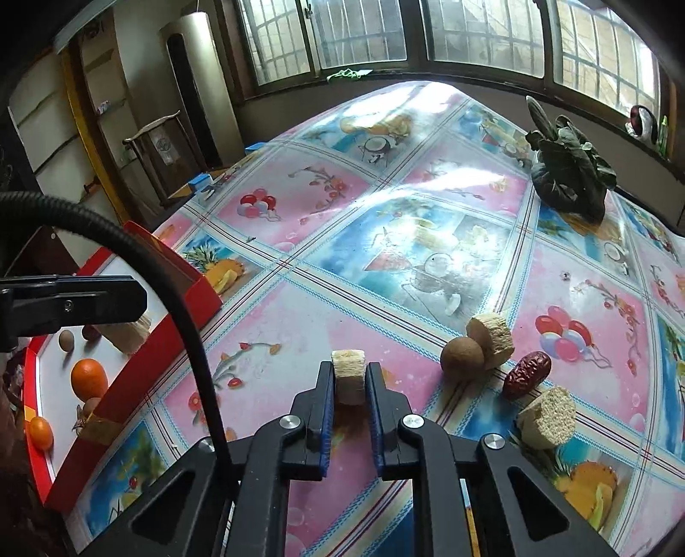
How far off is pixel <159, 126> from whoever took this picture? Around 104.4 centimeters.
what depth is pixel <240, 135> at Around 162.1 centimeters.
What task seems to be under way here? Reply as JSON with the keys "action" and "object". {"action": "gripping", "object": "small pale beige chunk"}
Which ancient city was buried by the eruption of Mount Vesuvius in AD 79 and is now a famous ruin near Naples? Pompeii
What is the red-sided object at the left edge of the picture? It is an open red box with a white inside, holding several small items.
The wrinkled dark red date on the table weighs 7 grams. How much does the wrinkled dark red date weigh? 7 grams
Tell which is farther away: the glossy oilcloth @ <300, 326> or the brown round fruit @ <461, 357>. The glossy oilcloth.
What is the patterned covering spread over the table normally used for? Protecting and decorating a table
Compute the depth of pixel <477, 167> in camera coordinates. Around 26.6 centimeters.
